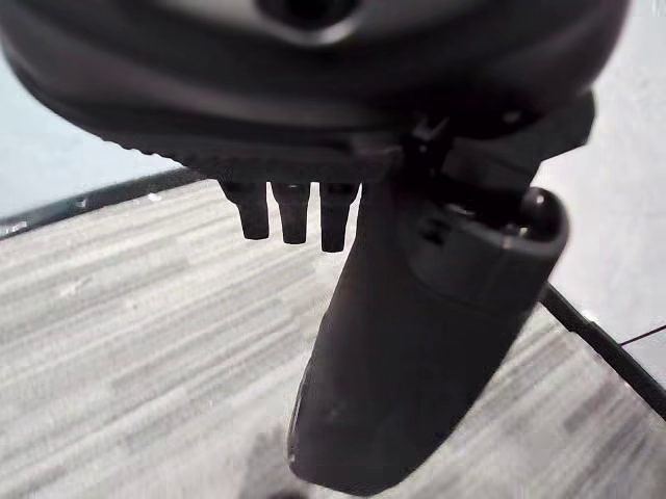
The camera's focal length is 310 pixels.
Between the spot at pixel (48, 262) and the spot at pixel (359, 289), what's the distance? Answer in a sentence. The real-world distance between the spot at pixel (48, 262) and the spot at pixel (359, 289) is approximately 91.2cm.
Which one is less deep in the scene, the spot at pixel (359, 289) or the spot at pixel (164, 396)? Answer in a sentence. In this photo, of the spot at pixel (359, 289) and the spot at pixel (164, 396), the one closer to the camera is the spot at pixel (359, 289).
how far away is the spot at pixel (259, 206) from the spot at pixel (164, 396)
Answer in a sentence. distance from the spot at pixel (164, 396) to the spot at pixel (259, 206) is roughly 62.0cm
